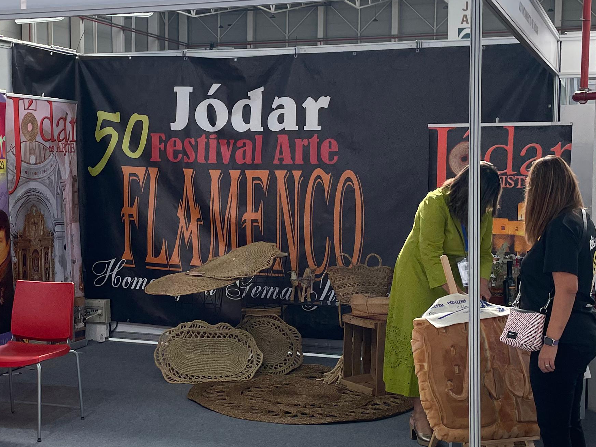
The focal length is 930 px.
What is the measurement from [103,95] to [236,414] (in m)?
3.23

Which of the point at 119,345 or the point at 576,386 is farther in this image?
the point at 119,345

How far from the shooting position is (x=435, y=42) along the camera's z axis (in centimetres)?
665

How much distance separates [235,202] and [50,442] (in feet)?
9.39

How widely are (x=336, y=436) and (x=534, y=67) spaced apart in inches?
129

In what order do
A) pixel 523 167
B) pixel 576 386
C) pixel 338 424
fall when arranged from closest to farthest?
pixel 576 386 < pixel 338 424 < pixel 523 167

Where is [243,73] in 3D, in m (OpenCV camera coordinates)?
(-0.42, -1.12, 7.04)

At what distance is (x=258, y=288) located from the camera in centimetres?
698

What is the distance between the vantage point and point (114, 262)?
725 centimetres

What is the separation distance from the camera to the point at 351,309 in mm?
5600

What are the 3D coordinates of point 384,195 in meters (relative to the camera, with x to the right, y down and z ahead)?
(0.62, -0.20, 6.85)

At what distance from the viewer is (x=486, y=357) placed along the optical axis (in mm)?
3983

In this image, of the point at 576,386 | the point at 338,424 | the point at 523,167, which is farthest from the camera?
the point at 523,167

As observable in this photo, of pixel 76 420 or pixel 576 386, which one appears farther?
pixel 76 420

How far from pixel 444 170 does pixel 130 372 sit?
2.45m

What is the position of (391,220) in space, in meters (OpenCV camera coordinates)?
(0.67, -0.02, 6.82)

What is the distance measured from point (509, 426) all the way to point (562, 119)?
293cm

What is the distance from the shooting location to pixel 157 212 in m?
7.13

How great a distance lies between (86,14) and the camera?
3776 mm

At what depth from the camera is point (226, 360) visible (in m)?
6.01

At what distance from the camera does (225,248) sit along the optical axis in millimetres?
6996

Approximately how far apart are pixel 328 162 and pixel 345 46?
87 centimetres

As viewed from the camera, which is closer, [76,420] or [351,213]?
[76,420]
